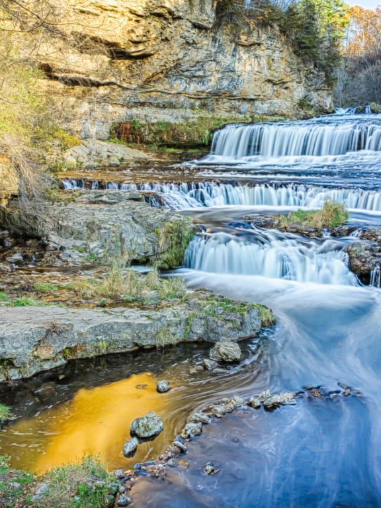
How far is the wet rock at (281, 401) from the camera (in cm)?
441.4
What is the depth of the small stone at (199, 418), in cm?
399.0
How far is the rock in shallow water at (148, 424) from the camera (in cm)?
375.8
